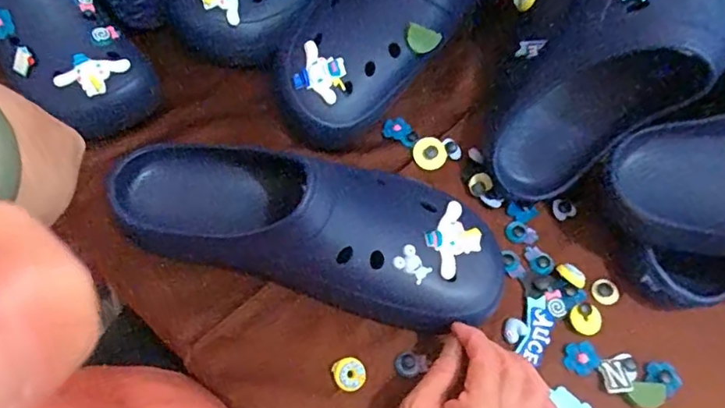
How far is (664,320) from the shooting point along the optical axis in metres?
0.46

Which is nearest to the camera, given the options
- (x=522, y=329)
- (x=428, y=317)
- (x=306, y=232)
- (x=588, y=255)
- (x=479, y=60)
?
(x=306, y=232)

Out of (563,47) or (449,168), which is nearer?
(563,47)

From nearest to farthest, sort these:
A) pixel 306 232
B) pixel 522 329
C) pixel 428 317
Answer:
1. pixel 306 232
2. pixel 428 317
3. pixel 522 329

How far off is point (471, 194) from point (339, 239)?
17.5 cm

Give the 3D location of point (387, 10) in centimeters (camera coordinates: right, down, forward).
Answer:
(1.9, -15.9, 45.9)

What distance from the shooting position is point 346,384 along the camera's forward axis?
0.40 meters

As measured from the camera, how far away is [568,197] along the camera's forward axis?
1.606 feet

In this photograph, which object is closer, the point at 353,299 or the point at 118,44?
the point at 353,299

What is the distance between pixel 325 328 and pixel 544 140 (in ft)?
0.78

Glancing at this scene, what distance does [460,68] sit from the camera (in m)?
0.55

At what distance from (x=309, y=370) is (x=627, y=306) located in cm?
26.6

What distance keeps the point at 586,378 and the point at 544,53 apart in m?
0.27

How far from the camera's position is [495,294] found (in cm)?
39.6

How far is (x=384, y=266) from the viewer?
37.7 centimetres

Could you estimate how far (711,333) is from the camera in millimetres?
462

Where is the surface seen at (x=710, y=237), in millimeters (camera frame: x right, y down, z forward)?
(252, 26, 420)

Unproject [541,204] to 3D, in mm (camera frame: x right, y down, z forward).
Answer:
(156, 1, 492)

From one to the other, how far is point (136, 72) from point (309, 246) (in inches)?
9.11

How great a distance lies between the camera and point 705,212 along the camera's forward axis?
16.69 inches

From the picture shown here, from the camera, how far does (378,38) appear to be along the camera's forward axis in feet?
1.51

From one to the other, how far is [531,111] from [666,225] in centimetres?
13.2

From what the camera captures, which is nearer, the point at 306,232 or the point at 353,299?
the point at 306,232
